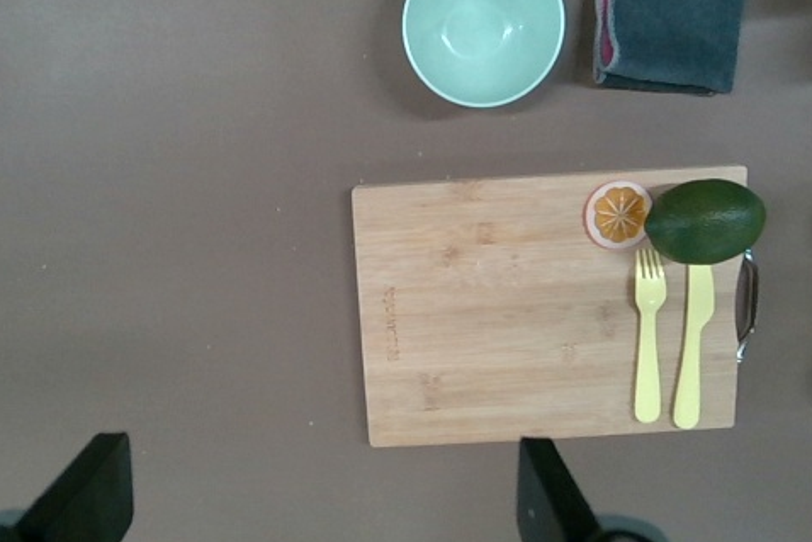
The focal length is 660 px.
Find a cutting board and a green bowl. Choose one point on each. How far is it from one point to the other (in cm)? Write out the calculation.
Cutting board: pixel (500, 320), depth ≈ 57.1 cm
Green bowl: pixel (481, 28), depth ≈ 52.4 cm
Offset in the image plane ≈ 24.2 cm
Depth offset = 57.1 − 52.4 = 4.7 cm
Total distance = √(offset in the image plane² + depth offset²) = √(24.2² + 4.7²) = 24.7 cm
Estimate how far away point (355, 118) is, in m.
0.554
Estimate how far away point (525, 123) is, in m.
0.552
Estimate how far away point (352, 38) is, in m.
0.542
